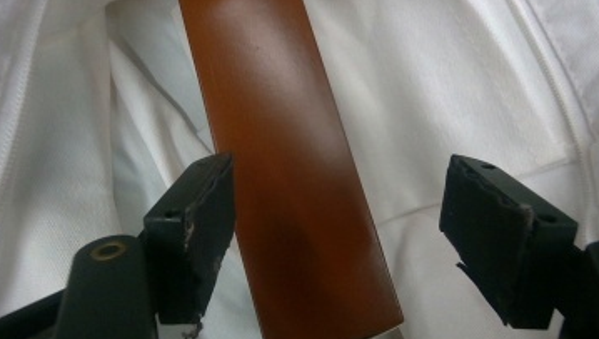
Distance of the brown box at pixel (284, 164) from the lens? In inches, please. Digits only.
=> 5.2
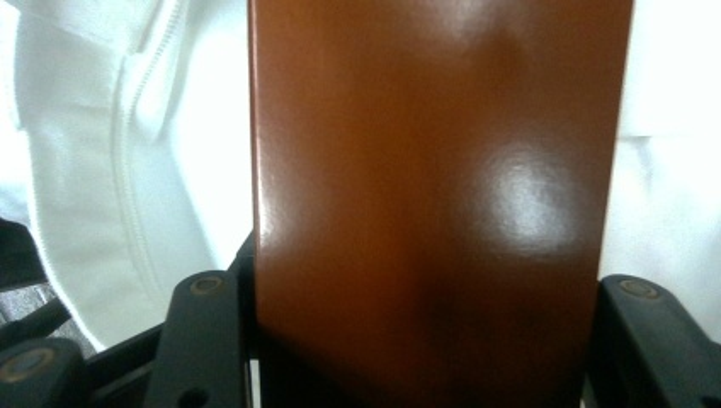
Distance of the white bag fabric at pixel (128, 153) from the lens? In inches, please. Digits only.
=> 5.3
